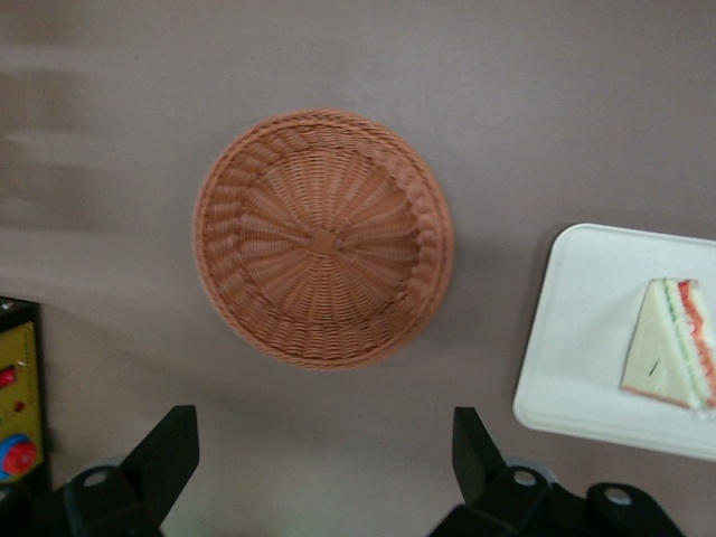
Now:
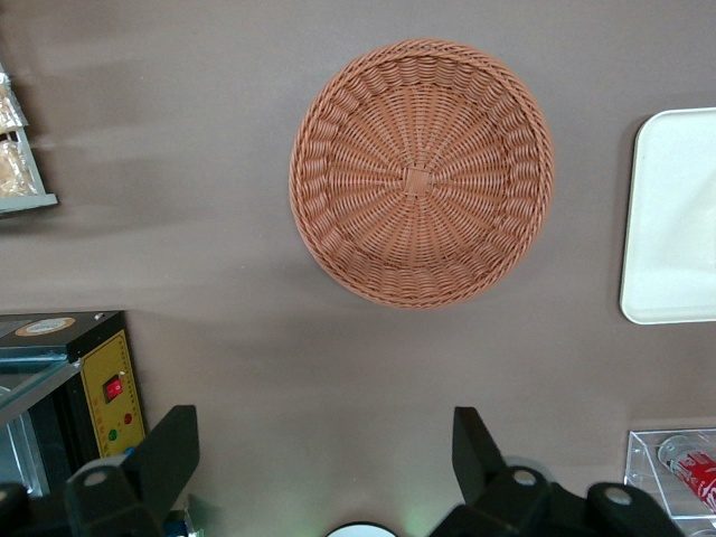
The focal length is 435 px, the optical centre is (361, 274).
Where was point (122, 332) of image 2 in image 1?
[30, 324]
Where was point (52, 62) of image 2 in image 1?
[0, 58]
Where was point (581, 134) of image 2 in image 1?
[498, 228]
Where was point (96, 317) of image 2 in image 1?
[5, 306]
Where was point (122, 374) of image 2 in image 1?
[21, 364]
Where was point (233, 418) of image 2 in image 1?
[126, 425]
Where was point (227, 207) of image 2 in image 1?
[146, 228]
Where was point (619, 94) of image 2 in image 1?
[543, 196]
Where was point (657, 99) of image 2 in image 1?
[579, 210]
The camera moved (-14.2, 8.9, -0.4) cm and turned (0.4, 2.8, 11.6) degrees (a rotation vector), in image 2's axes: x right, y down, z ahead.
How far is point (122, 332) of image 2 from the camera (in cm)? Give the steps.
In image 1: (30, 324)
Lens distortion: small
Corrected for the turn = (30, 324) rotated by (-0.4, -2.8, -11.6) degrees = (13, 399)
Shift in x = 13 - 122 = -109 px
Pixels from centre = 13 - 361 = -348 px
Depth = (focal length * move right - pixels from centre * move ahead) / shift = (435 * (-14.2) - (-348) * (-0.4)) / (-109) = (-6177 - 139.2) / (-109) = -6316.2 / (-109) = 57.9 cm
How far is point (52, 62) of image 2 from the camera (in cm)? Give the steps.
In image 1: (0, 58)
Lens distortion: small
Corrected for the turn = (0, 58) rotated by (-0.4, -2.8, -11.6) degrees = (-74, 134)
Shift in x = -74 - 52 = -126 px
Pixels from centre = -74 - 361 = -435 px
Depth = (focal length * move right - pixels from centre * move ahead) / shift = (435 * (-14.2) - (-435) * (-0.4)) / (-126) = (-6177 - 174) / (-126) = -6351 / (-126) = 50.4 cm
